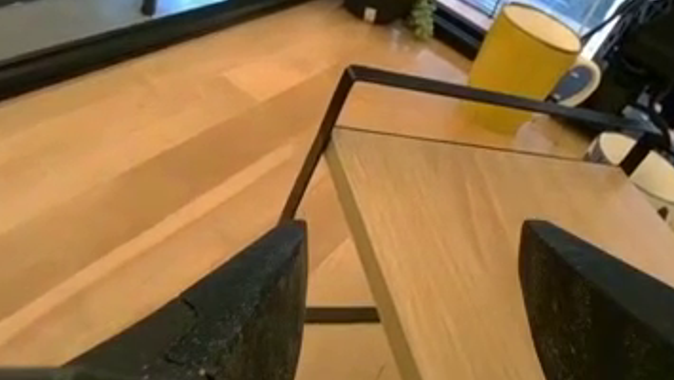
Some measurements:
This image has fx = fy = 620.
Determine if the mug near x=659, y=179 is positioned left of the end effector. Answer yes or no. No.
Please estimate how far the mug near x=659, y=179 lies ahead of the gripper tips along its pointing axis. Roughly 0.350 m.
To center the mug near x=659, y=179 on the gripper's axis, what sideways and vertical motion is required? 0.231 m right and 0.144 m down.
